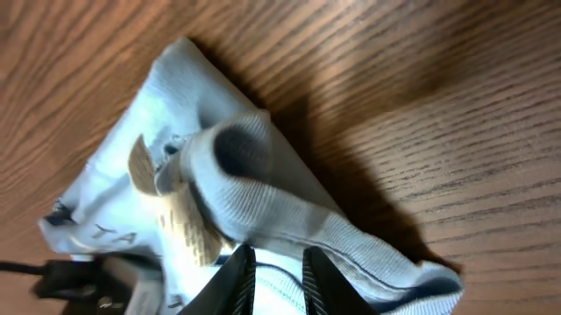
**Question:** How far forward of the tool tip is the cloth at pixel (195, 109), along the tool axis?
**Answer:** 3.8 cm more.

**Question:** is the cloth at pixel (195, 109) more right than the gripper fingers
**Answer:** No

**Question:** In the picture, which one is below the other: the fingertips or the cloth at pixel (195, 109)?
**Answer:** In the picture, the fingertips are below the cloth at pixel (195, 109).

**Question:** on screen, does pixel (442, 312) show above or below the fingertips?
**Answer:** Pixel (442, 312) appears below the fingertips in the 2D image.

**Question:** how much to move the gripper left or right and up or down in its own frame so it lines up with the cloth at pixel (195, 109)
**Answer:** It's 3.3 cm left and 4.1 cm up in the gripper's frame.

